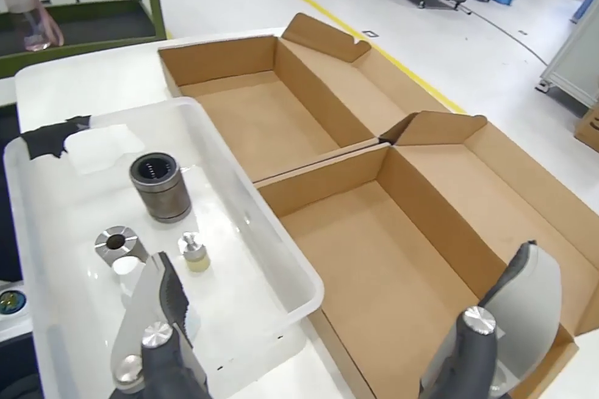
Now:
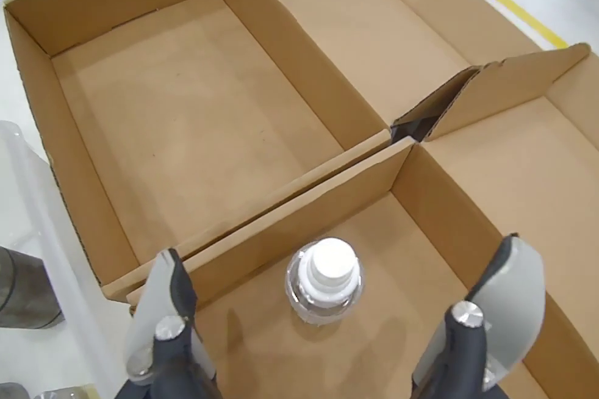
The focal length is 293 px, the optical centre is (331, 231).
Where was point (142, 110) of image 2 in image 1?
[230, 123]
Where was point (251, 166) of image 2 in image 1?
[295, 158]
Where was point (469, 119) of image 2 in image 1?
[417, 140]
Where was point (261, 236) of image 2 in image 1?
[312, 174]
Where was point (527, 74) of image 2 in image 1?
[447, 124]
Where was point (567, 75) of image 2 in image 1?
[475, 133]
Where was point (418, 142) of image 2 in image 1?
[392, 145]
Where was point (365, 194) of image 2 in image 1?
[362, 174]
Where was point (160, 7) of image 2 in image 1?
[240, 73]
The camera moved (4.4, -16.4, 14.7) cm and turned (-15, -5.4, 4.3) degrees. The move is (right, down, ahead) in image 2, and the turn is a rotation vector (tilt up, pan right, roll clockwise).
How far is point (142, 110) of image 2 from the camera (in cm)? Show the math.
Same point in image 1: (230, 123)
Lens distortion: small
Without the rotation = (230, 123) rotated by (15, 5.4, -4.3) degrees = (237, 38)
Shift in x = 237 - 142 = 95 px
Pixels from centre = 237 - 331 = -94 px
Depth = (focal length × move right - pixels from centre × move ahead) / shift = (293 × 4.4 - (-94) × 14.7) / 95 = (1289.2 - (-1381.8)) / 95 = 2671 / 95 = 28.1 cm
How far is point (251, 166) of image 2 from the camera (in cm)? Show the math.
Same point in image 1: (295, 158)
Lens distortion: small
Without the rotation = (295, 158) rotated by (15, 5.4, -4.3) degrees = (312, 72)
Shift in y = 72 - 166 = -94 px
Pixels from centre = 72 - 231 = -159 px
Depth = (focal length × move down - pixels from centre × move ahead) / shift = (293 × (-16.4) - (-159) × 14.7) / (-94) = (-4805.2 - (-2337.3)) / (-94) = -2467.9 / (-94) = 26.3 cm
